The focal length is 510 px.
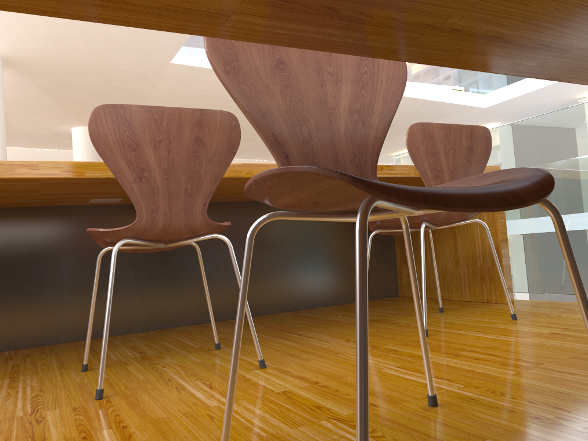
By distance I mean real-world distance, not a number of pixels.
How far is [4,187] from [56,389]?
2.08ft

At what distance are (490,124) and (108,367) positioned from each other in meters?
9.33

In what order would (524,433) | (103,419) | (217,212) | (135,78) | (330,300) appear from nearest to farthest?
(524,433)
(103,419)
(217,212)
(330,300)
(135,78)

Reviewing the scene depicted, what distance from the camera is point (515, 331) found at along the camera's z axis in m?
1.60

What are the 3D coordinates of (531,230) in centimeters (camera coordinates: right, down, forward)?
(104, 4, 226)

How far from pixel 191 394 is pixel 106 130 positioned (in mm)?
652

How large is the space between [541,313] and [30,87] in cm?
672

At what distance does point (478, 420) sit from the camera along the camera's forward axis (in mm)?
859

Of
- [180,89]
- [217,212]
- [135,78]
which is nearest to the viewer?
[217,212]

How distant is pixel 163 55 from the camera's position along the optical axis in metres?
6.16

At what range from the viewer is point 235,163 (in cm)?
170

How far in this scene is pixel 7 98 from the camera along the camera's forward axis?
23.0 feet

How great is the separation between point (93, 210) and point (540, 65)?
73.1 inches

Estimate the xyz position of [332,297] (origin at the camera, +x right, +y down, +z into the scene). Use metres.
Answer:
(0.20, 0.40, 2.67)

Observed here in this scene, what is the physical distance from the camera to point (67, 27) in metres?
5.27

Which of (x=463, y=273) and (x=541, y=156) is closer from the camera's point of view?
(x=541, y=156)

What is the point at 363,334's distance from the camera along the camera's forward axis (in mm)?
487

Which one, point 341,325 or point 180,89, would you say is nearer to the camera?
point 341,325

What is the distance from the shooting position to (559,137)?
2.14 meters

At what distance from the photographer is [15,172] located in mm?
1404

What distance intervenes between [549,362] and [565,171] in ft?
3.89

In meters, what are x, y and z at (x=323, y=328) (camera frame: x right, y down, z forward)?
(0.11, 0.41, 1.94)

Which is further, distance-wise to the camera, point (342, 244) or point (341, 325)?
point (342, 244)
